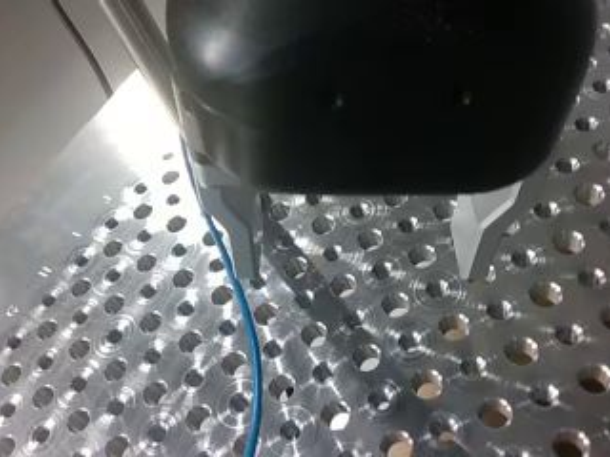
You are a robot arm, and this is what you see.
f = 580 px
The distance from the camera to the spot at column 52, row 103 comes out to 1646 millimetres.
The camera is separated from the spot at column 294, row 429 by 170 millimetres.
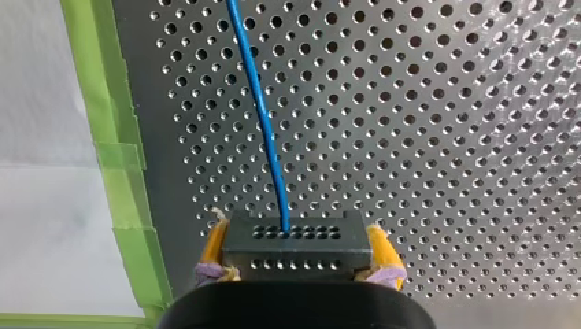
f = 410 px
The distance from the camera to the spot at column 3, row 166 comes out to 395 millimetres.
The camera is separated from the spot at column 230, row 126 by 347 millimetres.
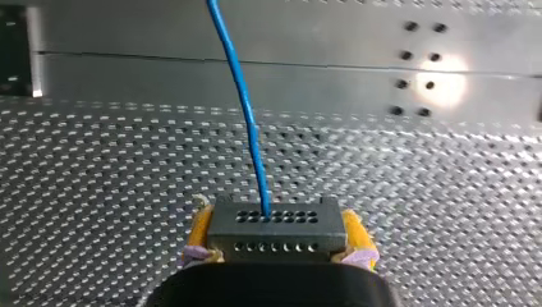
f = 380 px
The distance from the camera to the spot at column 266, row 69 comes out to 429 millimetres.
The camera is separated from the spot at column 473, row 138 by 440 millimetres.
